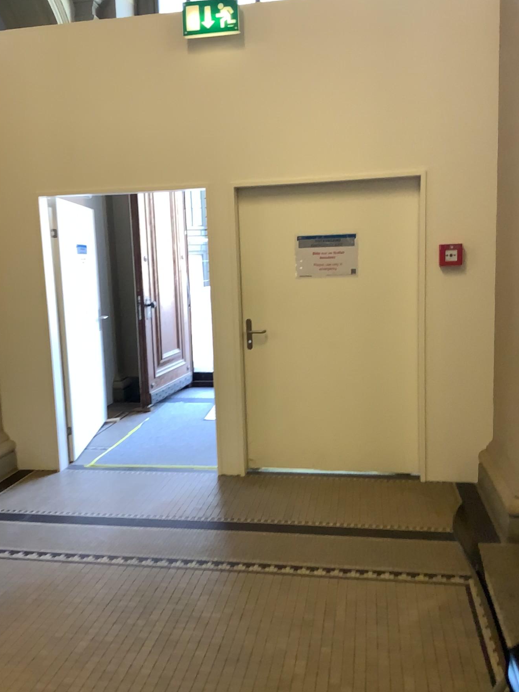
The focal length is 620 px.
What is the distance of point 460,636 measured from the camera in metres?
2.51

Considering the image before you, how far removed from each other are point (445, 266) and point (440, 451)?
4.00 feet

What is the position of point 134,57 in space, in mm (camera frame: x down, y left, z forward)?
(-1921, 832, 4113)

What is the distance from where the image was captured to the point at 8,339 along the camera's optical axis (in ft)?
15.0

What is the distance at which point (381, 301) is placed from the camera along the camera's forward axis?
417 centimetres

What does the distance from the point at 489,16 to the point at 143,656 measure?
3.88 metres

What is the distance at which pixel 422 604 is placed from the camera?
274cm

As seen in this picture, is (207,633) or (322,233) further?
(322,233)

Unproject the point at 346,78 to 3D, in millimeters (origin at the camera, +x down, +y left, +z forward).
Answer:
(-1685, -545, 3893)

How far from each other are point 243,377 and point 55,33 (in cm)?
268

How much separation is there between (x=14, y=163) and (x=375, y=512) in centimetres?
338

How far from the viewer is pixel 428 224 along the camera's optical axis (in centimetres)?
393

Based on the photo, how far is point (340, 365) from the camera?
14.1 ft

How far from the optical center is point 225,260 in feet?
13.8

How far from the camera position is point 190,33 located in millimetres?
3987

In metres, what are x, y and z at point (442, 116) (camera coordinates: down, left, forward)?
(-1.42, -1.13, 3.83)

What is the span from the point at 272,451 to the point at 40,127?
2.79 m

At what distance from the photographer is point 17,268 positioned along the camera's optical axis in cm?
447

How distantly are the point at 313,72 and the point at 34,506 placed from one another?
3254 millimetres

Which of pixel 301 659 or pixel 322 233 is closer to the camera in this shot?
pixel 301 659

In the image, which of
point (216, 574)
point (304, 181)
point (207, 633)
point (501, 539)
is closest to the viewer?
point (207, 633)

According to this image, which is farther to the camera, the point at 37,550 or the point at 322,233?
the point at 322,233

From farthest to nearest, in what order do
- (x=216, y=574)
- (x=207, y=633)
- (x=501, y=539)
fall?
1. (x=501, y=539)
2. (x=216, y=574)
3. (x=207, y=633)
